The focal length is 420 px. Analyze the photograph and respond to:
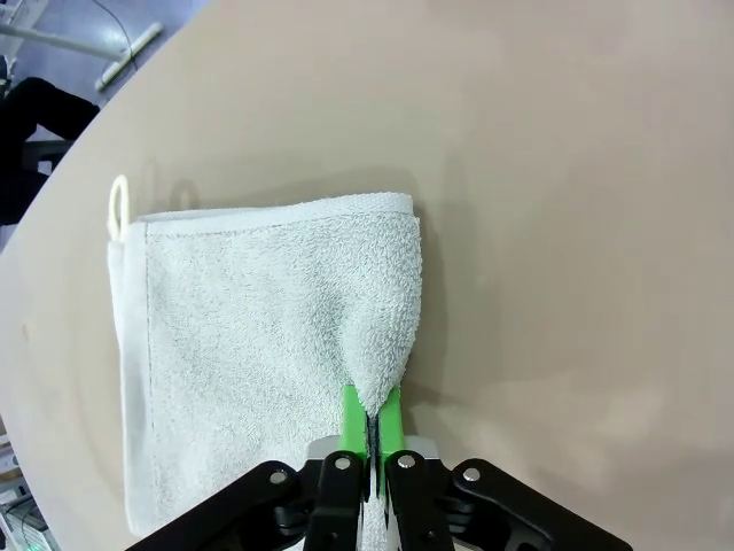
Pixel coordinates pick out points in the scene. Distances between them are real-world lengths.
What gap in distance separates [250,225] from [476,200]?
0.286 ft

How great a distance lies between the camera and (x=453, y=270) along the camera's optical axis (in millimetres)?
152

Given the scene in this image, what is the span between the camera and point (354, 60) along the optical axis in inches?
6.11

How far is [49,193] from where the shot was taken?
0.918 feet

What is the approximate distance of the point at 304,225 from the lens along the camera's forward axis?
0.15 m

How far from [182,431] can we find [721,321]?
23.3 centimetres

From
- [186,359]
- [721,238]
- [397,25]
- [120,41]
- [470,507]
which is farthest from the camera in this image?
[120,41]

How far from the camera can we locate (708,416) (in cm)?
11.6

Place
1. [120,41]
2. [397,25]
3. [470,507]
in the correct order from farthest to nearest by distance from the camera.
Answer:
[120,41] → [397,25] → [470,507]

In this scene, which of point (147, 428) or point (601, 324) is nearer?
point (601, 324)

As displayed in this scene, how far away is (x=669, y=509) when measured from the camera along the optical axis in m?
0.12

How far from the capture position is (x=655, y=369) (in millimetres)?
124

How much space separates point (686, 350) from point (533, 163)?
0.292 feet

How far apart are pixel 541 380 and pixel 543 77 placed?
0.362 feet

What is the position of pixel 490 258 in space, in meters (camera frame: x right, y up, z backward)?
(0.043, 0.008, -0.145)

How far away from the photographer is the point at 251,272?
0.528 feet

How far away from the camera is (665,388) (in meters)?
0.12

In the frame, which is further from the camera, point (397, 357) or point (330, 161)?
point (330, 161)

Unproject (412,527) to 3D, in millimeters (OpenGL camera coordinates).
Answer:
(9, -50, -75)

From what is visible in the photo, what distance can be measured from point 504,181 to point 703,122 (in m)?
0.08

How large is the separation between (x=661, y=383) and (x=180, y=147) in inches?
9.79

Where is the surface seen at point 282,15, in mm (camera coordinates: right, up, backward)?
(-41, 126, -166)

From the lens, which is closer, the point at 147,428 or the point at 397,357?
the point at 397,357
